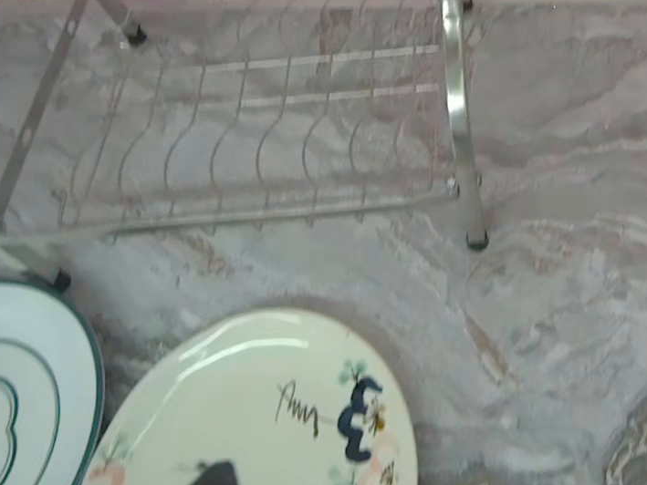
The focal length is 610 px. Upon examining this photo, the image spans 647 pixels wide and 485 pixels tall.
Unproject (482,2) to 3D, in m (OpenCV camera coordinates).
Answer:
(0.146, -0.210, 0.538)

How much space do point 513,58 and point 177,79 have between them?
0.990ft

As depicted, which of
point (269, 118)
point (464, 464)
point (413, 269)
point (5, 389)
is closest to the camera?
point (464, 464)

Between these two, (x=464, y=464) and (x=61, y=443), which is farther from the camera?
(x=61, y=443)

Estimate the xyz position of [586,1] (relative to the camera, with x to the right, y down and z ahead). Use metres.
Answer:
(0.239, -0.207, 0.508)

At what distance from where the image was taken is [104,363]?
1.640 feet

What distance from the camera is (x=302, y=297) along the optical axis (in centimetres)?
47.3

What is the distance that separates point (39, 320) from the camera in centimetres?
50.4

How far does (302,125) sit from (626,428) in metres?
0.331

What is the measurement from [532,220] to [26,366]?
36.2 cm

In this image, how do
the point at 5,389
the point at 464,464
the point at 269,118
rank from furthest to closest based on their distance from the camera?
the point at 269,118
the point at 5,389
the point at 464,464

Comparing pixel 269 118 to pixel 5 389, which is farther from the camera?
pixel 269 118

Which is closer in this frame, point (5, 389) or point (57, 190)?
point (5, 389)

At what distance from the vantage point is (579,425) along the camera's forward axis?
1.243ft

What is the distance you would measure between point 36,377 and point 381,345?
0.234 metres

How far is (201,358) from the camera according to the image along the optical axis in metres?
0.465

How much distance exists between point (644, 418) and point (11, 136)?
554mm

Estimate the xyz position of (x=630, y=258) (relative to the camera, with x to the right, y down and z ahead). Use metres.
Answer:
(0.217, 0.013, 0.407)

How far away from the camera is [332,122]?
526 mm

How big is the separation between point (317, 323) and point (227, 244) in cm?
10.8

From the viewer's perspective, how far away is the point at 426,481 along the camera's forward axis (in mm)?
398

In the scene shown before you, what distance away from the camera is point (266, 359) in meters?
0.452

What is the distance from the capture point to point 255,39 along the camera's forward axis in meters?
0.589
